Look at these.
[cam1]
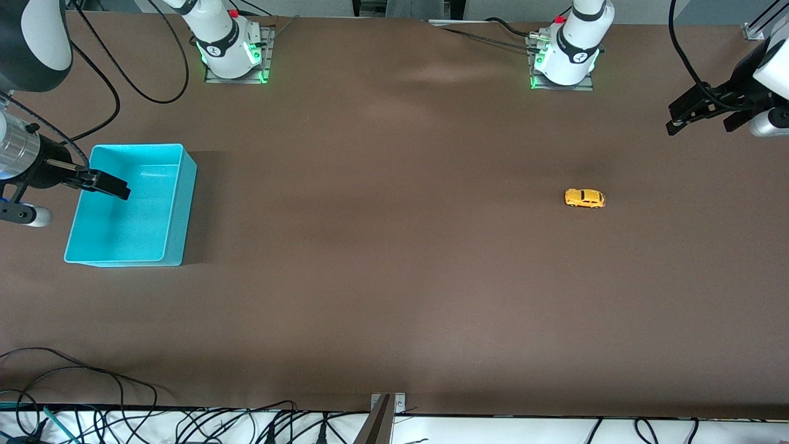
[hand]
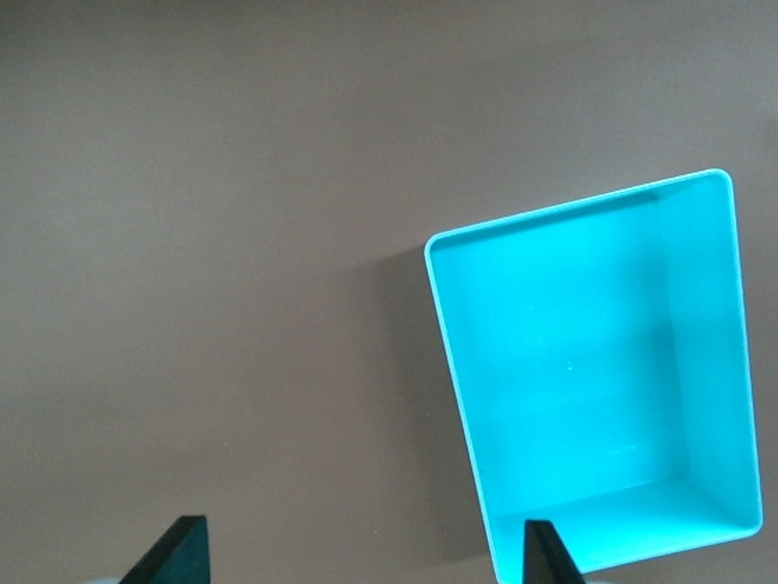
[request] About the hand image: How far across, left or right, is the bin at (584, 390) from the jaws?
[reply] 19.4 cm to the right
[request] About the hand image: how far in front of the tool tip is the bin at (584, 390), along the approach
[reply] 37.4 cm
